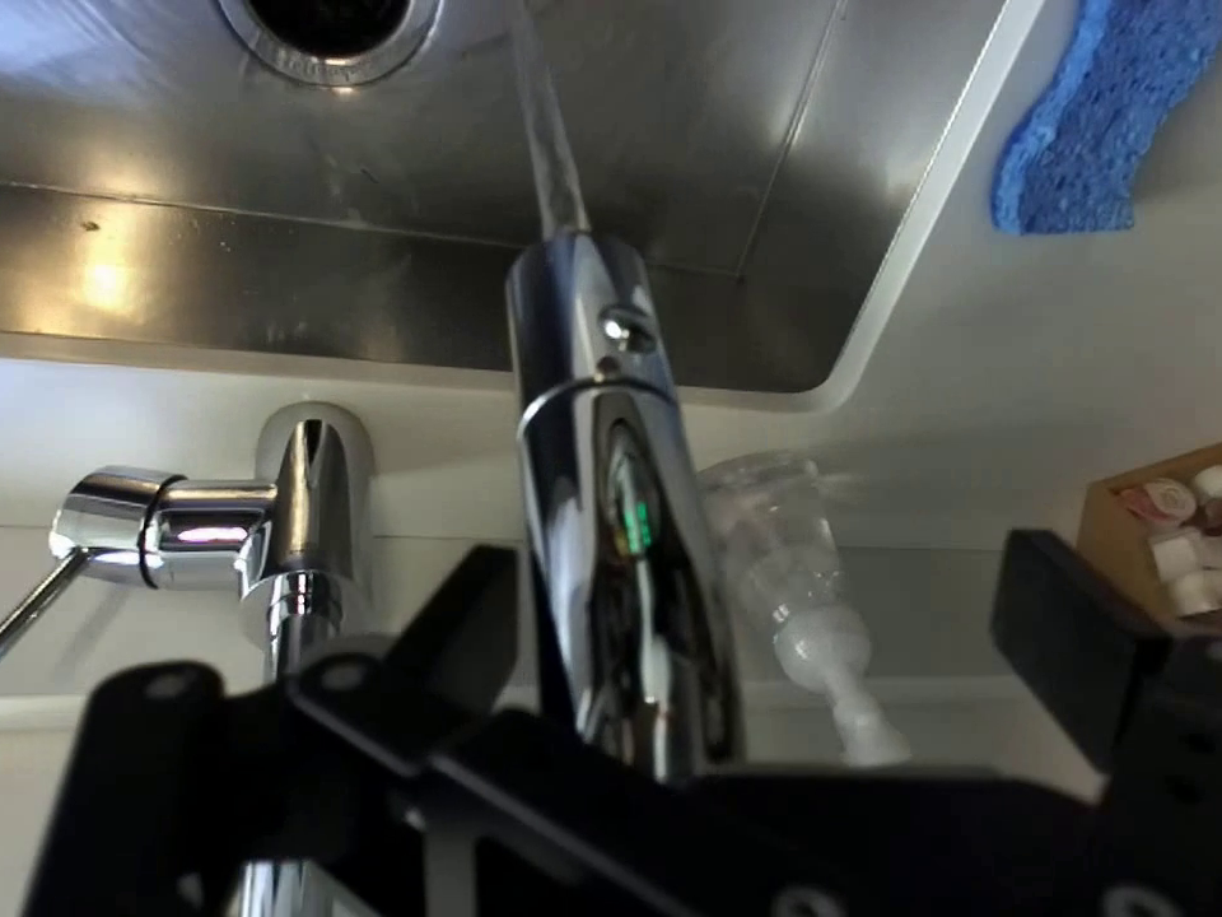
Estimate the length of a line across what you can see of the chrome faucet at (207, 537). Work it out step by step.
True span ≈ 12.6 cm
Endpoints: (51, 529), (370, 546)
Apparent span = sqrt((370 - 51)^2 + (546 - 529)^2) = 319 px
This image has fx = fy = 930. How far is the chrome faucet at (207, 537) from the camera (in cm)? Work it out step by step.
Depth = focal length * true span / apparent span = 930 * 12.6 / 319 = 36.7 cm
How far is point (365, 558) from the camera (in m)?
0.395
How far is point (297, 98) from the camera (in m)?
0.519
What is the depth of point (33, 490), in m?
0.441
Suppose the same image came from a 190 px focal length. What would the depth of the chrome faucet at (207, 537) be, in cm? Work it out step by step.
Depth = focal length * true span / apparent span = 190 * 12.6 / 319 = 7.5 cm
